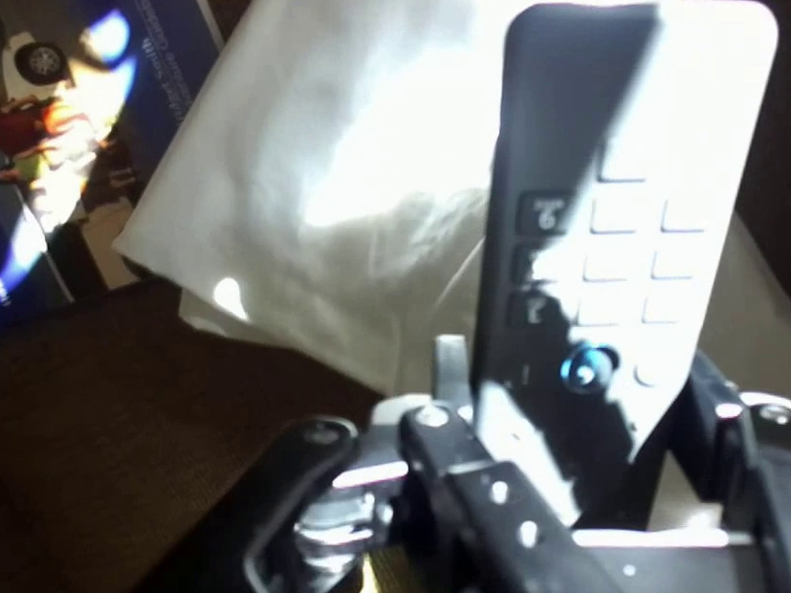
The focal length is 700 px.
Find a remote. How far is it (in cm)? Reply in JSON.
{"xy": [634, 77], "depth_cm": 11.5}
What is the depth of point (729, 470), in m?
0.129
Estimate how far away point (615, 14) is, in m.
0.112
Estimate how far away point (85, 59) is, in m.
0.311
